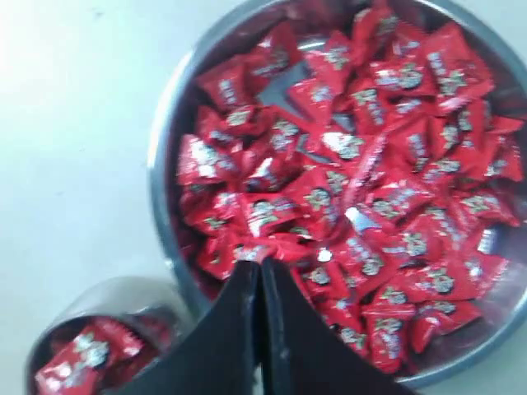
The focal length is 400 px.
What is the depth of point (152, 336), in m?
0.19
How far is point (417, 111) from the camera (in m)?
0.25
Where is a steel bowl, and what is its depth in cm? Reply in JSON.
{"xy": [456, 351], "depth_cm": 23.4}
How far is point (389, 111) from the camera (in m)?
0.25
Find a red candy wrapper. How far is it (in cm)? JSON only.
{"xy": [224, 81], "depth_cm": 23.5}
